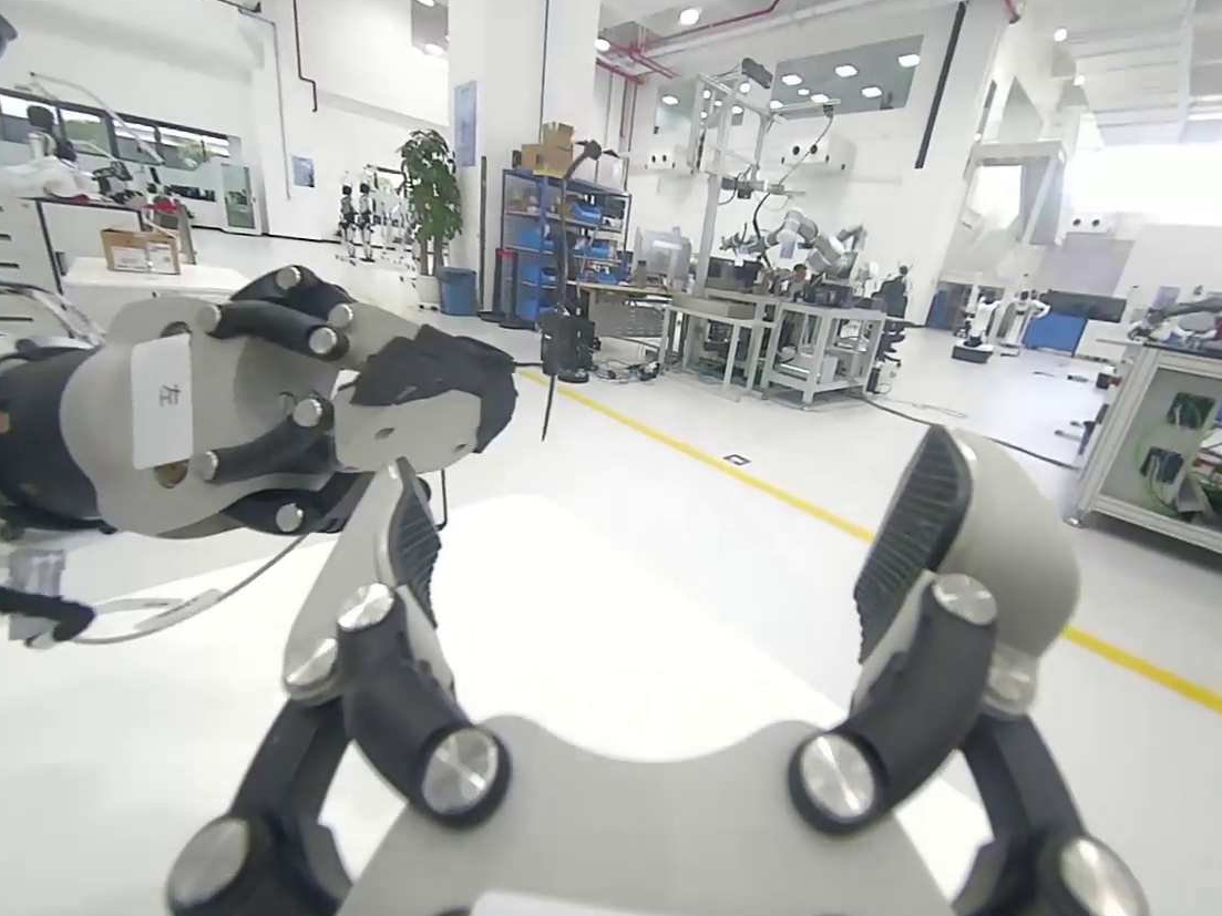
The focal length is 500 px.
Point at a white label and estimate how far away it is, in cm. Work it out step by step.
Position in the image: (157, 397)
Edge pixels: (159, 337), (163, 465)
Apparent size = √((163 - 159)² + (465 - 337)²) = 128 px
Real size ≈ 3.8 cm
Depth = focal length × real size / apparent size = 500 × 3.8 / 128 = 14.8 cm
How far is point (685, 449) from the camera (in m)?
2.88
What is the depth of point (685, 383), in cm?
430.1
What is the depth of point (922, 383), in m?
5.06
